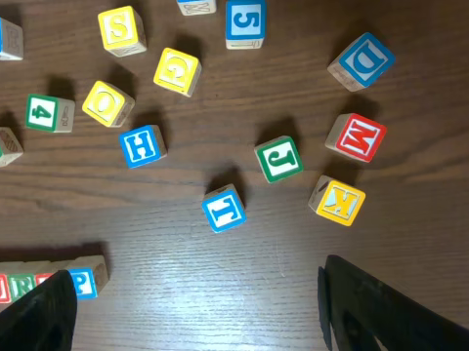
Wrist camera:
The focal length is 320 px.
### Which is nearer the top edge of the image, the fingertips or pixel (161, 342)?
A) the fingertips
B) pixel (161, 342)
A

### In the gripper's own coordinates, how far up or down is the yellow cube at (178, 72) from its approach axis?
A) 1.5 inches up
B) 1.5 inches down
A

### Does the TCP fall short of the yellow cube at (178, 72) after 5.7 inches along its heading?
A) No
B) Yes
B

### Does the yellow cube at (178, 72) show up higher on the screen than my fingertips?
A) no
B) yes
B

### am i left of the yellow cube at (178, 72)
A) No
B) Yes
A

